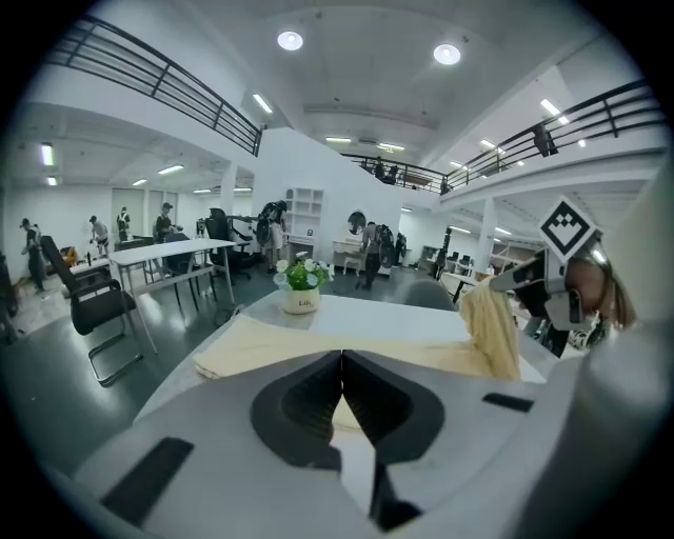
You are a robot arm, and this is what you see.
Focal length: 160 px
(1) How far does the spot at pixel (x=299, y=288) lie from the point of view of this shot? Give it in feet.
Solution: 1.6 feet
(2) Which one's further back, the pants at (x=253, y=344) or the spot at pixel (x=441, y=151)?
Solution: the spot at pixel (x=441, y=151)
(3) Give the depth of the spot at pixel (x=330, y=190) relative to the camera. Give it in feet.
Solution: 12.1 feet
